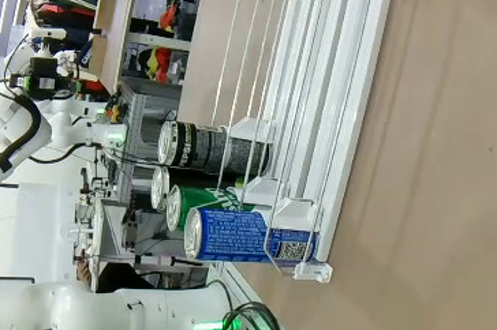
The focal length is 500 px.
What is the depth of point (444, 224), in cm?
37.2
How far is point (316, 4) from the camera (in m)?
0.564
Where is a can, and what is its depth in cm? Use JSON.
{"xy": [219, 233], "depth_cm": 47.8}
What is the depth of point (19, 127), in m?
0.978
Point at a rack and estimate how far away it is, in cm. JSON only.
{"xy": [306, 52], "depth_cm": 57.6}
